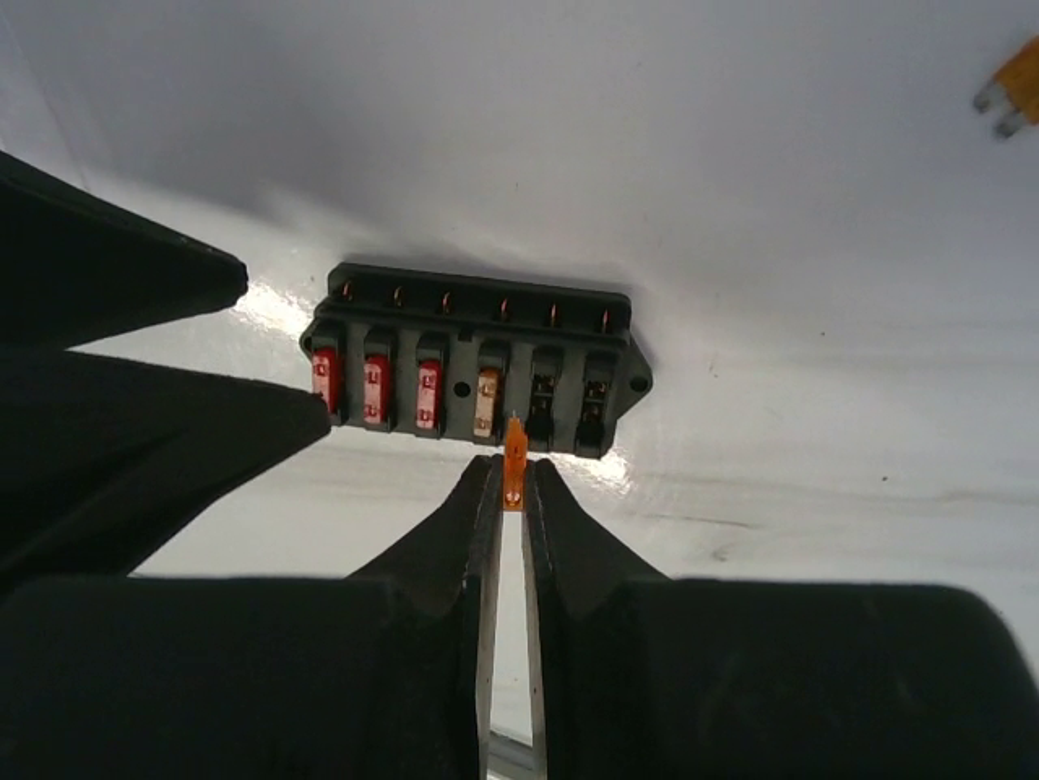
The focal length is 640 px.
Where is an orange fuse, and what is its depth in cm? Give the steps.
Position in the image: (513, 455)
Opposite edges: (513, 511), (517, 418)
Size in the image = sqrt((517 - 513)**2 + (511 - 418)**2) = 93 px
Actual size ~ 2.1 cm
Distance from the camera = focal length * actual size / size in the image = 640 * 2.1 / 93 = 14.5 cm
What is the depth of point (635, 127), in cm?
17.9
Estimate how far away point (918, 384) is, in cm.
20.4
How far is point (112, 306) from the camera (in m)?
0.160
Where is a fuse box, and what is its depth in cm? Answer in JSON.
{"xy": [479, 366], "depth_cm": 17.9}
